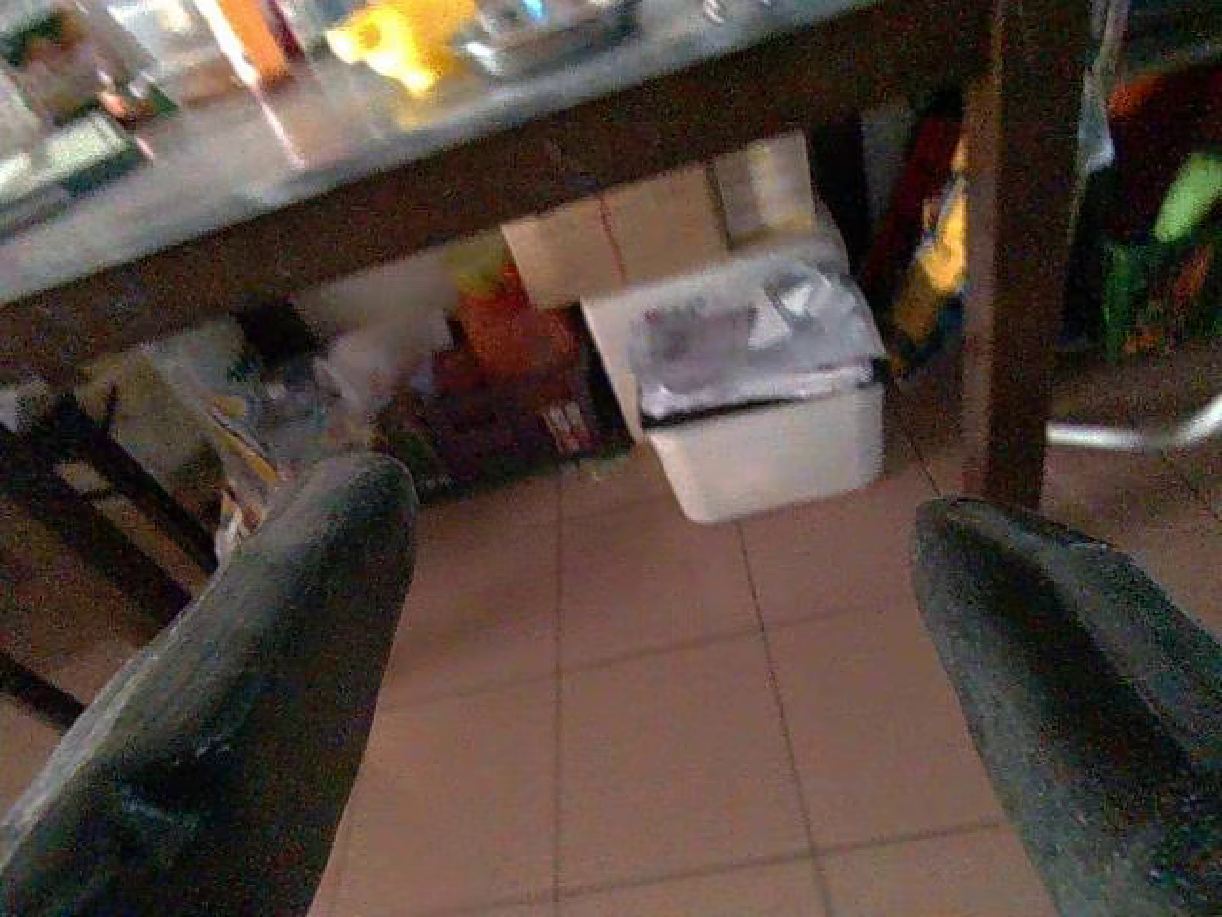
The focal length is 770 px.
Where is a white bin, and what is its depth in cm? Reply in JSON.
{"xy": [753, 459], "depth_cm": 105.2}
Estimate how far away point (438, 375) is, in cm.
128.1
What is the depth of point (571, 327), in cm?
123.2
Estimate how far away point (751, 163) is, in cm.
107.8
